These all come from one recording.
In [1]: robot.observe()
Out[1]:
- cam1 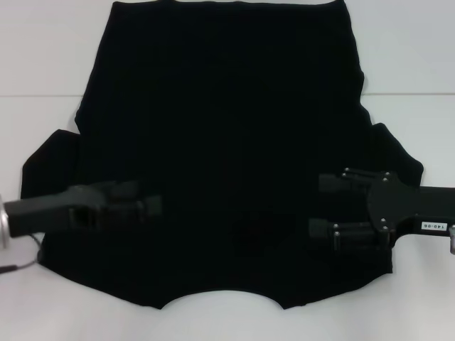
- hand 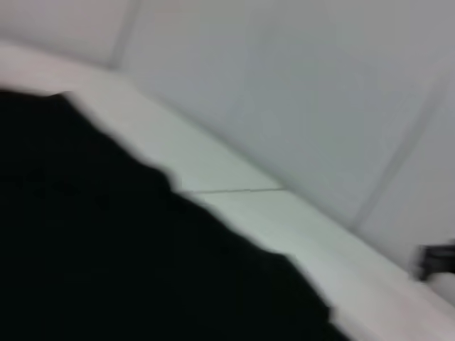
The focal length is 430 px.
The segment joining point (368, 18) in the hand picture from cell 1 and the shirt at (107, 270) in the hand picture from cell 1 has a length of 0.760 metres.
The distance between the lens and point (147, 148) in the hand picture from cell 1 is 0.716 metres.
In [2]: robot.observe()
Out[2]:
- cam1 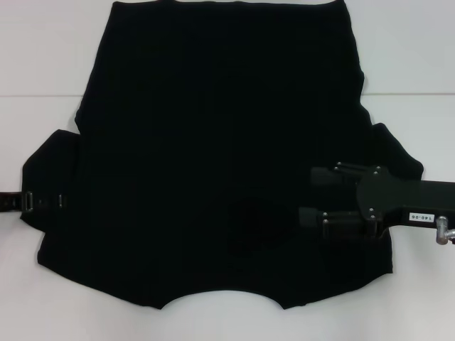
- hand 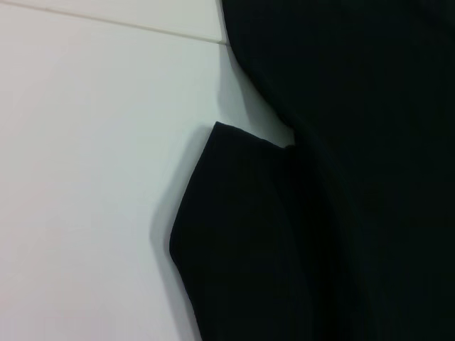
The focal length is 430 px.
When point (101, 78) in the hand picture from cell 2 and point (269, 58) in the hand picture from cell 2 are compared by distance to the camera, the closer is point (101, 78) in the hand picture from cell 2.
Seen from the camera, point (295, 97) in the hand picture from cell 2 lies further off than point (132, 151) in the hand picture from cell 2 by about 0.070 metres.
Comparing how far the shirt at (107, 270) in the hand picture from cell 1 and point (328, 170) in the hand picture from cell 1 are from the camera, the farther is point (328, 170) in the hand picture from cell 1.
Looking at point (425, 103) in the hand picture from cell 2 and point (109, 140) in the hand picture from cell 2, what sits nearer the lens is point (109, 140) in the hand picture from cell 2.
